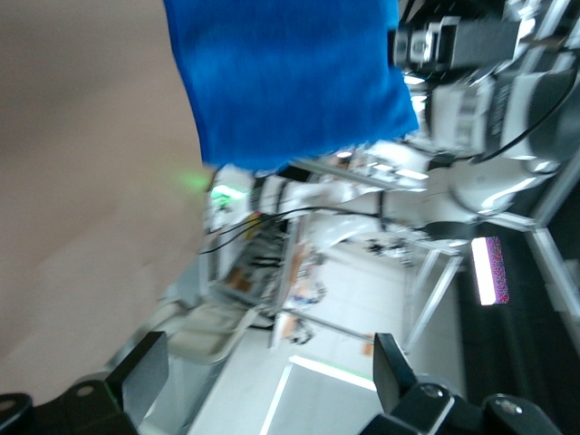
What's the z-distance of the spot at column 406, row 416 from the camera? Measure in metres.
0.093 metres
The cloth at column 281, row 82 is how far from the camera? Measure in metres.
0.259 metres
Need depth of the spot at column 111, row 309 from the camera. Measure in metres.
0.728 metres
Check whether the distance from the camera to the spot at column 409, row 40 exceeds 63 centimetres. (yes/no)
No
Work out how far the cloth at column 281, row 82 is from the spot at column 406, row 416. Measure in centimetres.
23.1 centimetres
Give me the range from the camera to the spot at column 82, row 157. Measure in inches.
21.1 inches
